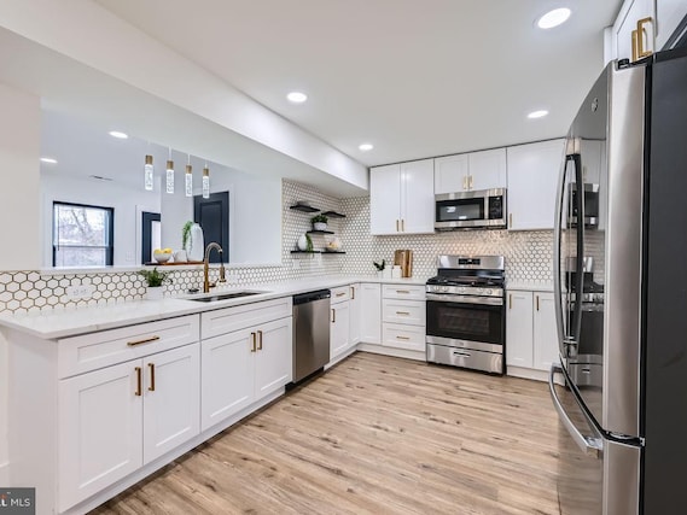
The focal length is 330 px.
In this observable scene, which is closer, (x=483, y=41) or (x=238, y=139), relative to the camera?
(x=483, y=41)

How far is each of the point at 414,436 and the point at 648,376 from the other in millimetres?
1670

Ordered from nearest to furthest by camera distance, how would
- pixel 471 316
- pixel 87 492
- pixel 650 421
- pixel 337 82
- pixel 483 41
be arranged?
1. pixel 650 421
2. pixel 87 492
3. pixel 483 41
4. pixel 337 82
5. pixel 471 316

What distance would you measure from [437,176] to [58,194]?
582 centimetres

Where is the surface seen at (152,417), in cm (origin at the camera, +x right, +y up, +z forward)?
(-103, -87, 179)

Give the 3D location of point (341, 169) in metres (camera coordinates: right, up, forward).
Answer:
(-0.03, 1.03, 3.89)

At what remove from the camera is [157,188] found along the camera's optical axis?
5.71m

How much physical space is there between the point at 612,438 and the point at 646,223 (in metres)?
0.62

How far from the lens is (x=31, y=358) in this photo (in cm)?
157

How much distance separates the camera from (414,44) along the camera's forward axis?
1.93 m

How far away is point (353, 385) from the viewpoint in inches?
124

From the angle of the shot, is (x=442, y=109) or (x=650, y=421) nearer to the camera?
(x=650, y=421)

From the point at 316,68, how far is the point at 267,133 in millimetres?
738

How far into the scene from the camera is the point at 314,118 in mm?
2957

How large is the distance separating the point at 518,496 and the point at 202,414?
1.84m

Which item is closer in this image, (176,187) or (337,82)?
(337,82)

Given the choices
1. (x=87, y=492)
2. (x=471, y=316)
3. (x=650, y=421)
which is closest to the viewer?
(x=650, y=421)

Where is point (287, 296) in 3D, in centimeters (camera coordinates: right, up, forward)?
(-48, -33, 288)

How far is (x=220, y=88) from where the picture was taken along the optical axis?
227 cm

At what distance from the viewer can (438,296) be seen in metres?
3.66

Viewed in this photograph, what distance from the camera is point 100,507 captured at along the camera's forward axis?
1624 mm

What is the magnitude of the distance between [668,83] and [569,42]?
1316 millimetres

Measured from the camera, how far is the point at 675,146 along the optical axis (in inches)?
35.9
